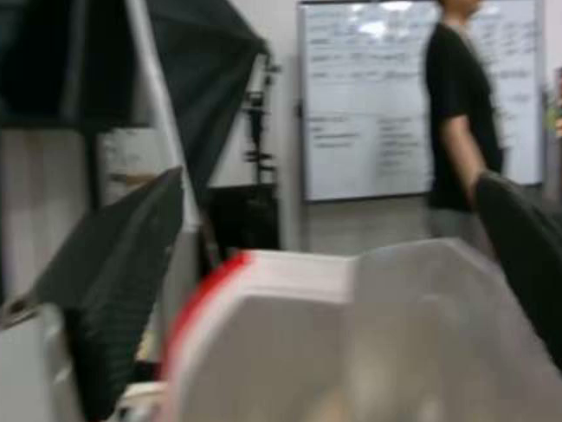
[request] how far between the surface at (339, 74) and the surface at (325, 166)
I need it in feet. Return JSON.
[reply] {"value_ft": 1.4}
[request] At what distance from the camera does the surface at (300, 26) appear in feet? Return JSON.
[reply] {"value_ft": 7.8}
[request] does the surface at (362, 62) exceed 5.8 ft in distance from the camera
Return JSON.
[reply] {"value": true}
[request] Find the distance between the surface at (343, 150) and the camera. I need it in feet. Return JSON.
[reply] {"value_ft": 8.2}
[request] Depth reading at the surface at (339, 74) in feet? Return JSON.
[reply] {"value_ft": 8.0}
